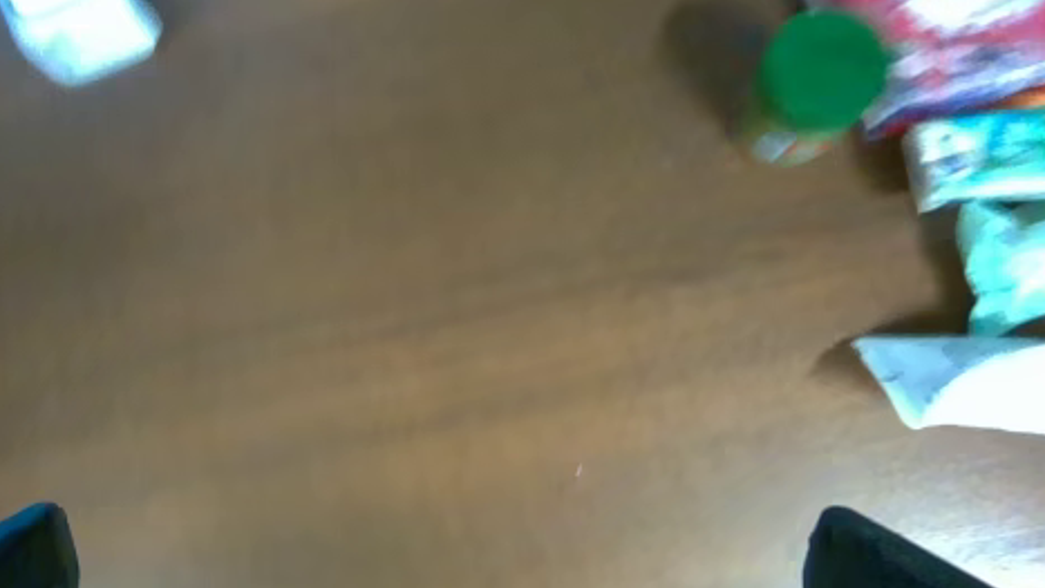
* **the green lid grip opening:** 0.067m
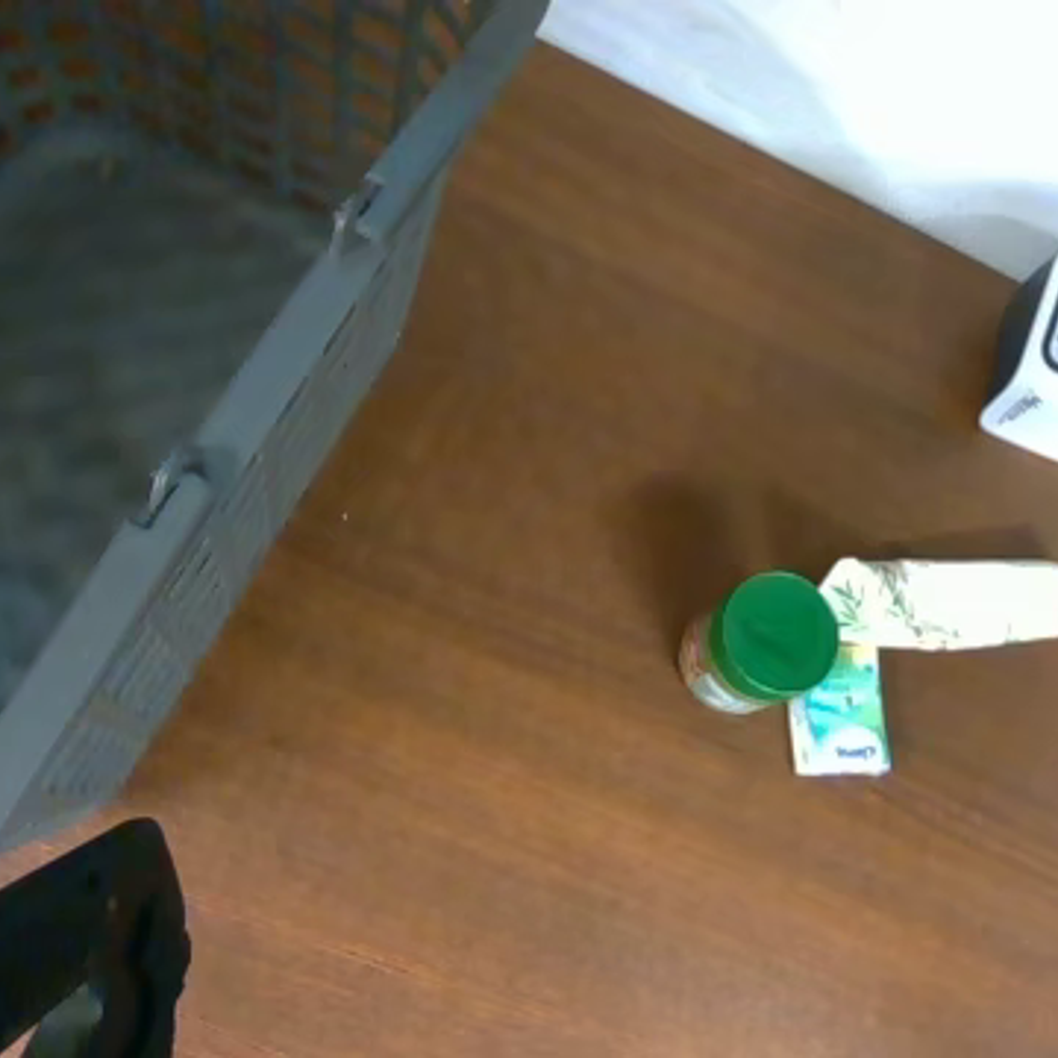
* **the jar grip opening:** 0.061m
